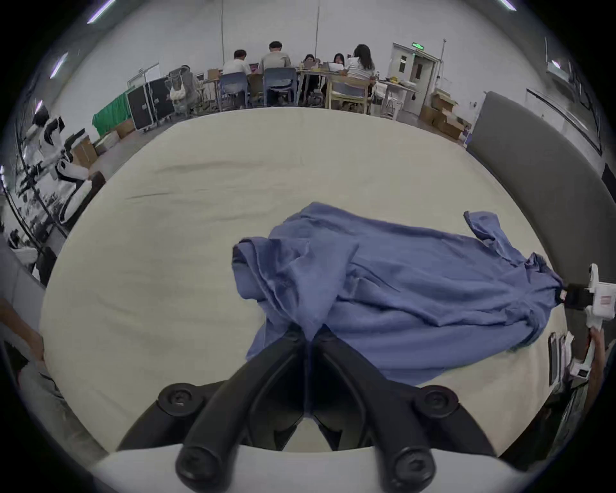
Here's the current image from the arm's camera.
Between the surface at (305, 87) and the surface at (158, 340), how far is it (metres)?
About 4.167 metres
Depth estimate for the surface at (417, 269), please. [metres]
About 0.202 metres
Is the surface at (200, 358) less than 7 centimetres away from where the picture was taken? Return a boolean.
False
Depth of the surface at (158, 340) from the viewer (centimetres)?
About 17.3 centimetres
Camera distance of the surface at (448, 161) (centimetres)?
About 56.9 centimetres
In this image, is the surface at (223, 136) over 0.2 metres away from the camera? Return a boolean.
True
